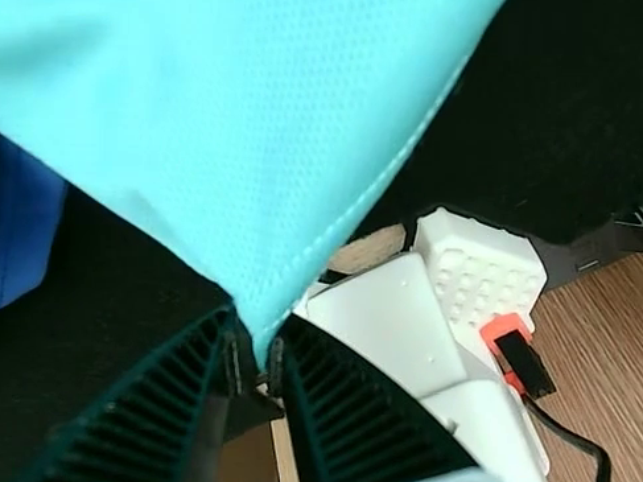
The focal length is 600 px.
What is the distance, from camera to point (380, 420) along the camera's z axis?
95 millimetres

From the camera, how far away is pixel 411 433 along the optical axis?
0.092 m

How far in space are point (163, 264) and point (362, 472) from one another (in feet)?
0.549

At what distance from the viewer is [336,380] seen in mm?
104

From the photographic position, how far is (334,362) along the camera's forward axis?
0.357 ft

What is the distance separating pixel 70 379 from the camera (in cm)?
25.6

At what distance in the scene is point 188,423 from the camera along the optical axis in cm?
9.6

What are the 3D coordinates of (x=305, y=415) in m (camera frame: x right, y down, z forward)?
(-0.003, 0.028, 0.097)

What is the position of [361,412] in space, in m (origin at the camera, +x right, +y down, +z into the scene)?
(0.006, 0.027, 0.096)

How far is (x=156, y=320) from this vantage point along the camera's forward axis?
251 mm

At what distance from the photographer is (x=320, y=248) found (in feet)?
0.422

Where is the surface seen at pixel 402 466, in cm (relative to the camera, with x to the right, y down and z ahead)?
(1.2, 3.2, 8.7)

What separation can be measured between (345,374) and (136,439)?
3.6 cm

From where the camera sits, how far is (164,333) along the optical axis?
254 mm
